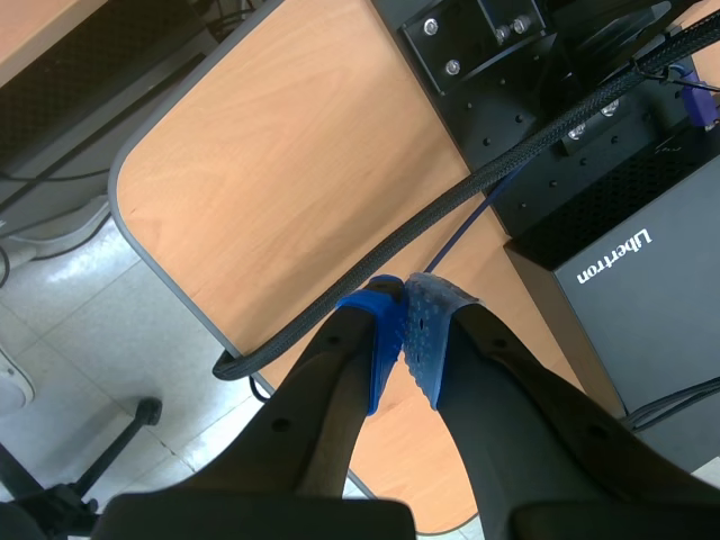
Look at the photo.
For this image, is pixel (45,422) less than 250 centimeters away from the camera? Reply YES or NO.
YES

In the actual world, pixel (681,488) is how far from the black box at pixel (630,271)?
30.1 centimeters

Pixel (18,349) vs the black box at pixel (630,271), which is nearer the lens?
the black box at pixel (630,271)

Pixel (539,141) — depth?
29.4 centimeters

What's the length of the vector from pixel (18,349) to pixel (539,141)?
127.3 centimeters

Camera-to-pixel (435,351) range?
11.2 centimeters

Please report the distance between the lens and pixel (155,478).
126.0 centimeters

